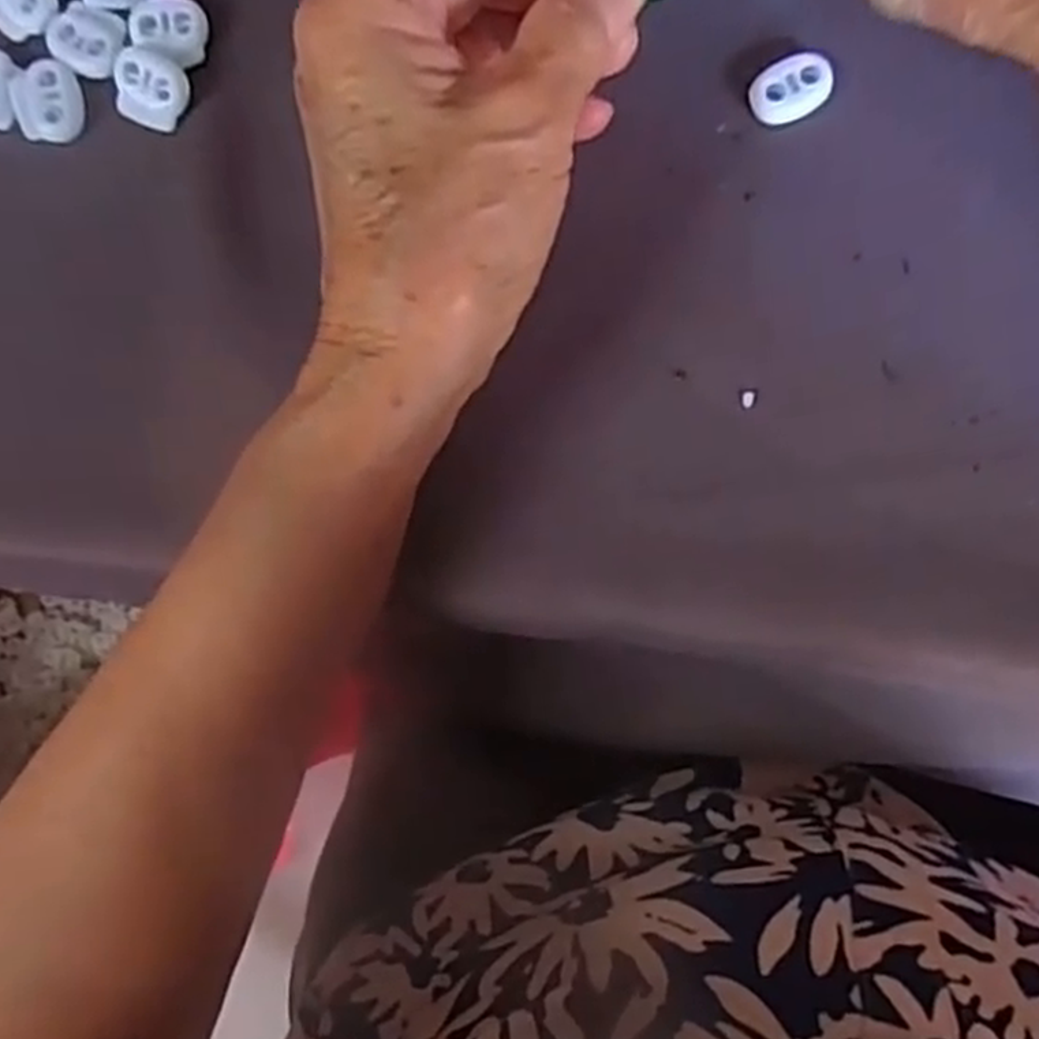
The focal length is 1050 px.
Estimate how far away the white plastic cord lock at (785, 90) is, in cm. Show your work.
Endpoints: (748, 90), (833, 89)
Physical span: about 2.3 cm
Span in pixels = sqrt((833 - 748)^2 + (90 - 89)^2) = 85 px
Depth = focal length * physical span / span in pixels = 1050 * 2.3 / 85 = 28.4 cm
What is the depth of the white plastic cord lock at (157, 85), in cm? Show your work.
Endpoints: (151, 49), (151, 131)
Physical span: about 2.3 cm
Span in pixels = 131 - 49 = 82 px
Depth = focal length * physical span / span in pixels = 1050 * 2.3 / 82 = 29.5 cm
